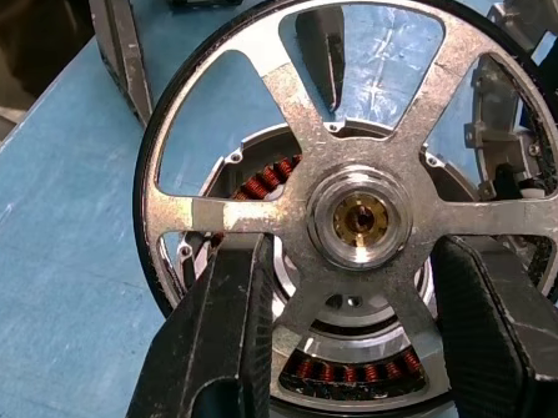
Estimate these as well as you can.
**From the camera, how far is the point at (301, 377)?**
11.2 centimeters

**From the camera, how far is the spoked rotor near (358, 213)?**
8.7 centimeters

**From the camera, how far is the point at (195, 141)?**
20.1 centimeters

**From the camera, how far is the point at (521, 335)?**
6.3 centimeters

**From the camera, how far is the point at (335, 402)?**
11.2 centimeters

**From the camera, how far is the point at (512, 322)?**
6.5 centimeters

